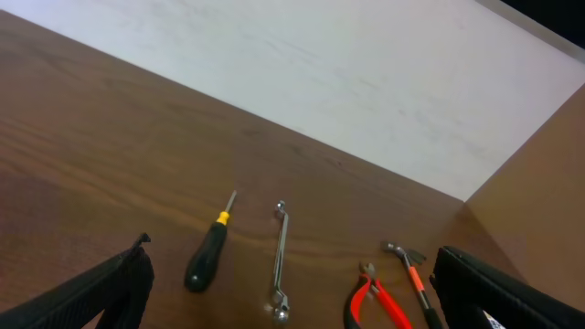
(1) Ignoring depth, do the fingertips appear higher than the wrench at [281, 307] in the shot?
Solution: yes
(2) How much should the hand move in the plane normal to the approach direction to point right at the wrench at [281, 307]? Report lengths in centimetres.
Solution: left: 1 centimetre and down: 16 centimetres
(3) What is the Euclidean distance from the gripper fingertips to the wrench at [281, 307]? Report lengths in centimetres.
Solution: 20 centimetres
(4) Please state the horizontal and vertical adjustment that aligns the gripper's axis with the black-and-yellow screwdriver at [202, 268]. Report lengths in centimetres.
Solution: left: 8 centimetres and down: 12 centimetres
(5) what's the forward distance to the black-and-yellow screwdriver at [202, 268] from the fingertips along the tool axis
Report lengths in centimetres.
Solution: 12 centimetres
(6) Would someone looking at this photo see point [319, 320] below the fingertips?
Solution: yes
